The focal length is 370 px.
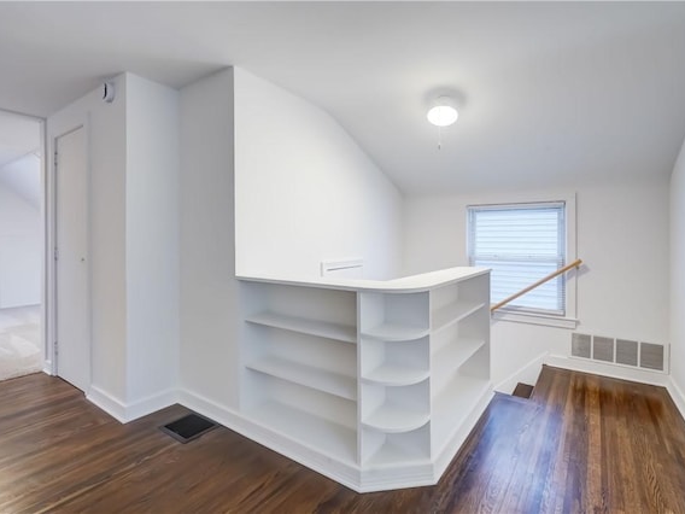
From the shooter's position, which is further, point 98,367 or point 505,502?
point 98,367

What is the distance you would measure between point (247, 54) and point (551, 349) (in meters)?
3.72

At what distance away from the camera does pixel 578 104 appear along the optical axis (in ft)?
8.50

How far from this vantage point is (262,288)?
99.6 inches

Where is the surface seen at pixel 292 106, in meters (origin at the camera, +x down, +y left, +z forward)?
(-1.15, 0.38, 2.80)

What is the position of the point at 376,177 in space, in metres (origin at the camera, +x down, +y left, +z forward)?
(-0.85, -0.37, 3.92)

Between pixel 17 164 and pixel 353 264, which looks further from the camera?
pixel 17 164

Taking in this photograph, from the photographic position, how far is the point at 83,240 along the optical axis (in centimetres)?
287

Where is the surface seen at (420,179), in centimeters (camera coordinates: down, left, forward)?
(-86, -86, 404)

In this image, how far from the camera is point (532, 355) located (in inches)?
148

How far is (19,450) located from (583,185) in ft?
15.5

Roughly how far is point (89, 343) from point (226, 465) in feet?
5.26

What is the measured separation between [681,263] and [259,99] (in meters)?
3.31

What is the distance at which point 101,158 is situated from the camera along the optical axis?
8.79 feet

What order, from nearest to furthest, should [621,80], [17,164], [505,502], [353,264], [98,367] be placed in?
1. [505,502]
2. [621,80]
3. [98,367]
4. [353,264]
5. [17,164]

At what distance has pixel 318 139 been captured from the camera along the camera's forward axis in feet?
10.1

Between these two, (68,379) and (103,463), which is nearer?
(103,463)

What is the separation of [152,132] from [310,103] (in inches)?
47.2

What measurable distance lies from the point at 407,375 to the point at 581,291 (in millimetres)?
2552

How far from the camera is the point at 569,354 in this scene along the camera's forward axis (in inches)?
140

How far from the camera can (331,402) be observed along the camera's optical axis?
234cm

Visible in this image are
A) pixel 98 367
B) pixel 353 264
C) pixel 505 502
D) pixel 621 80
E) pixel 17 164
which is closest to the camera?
pixel 505 502

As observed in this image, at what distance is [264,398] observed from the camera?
252cm
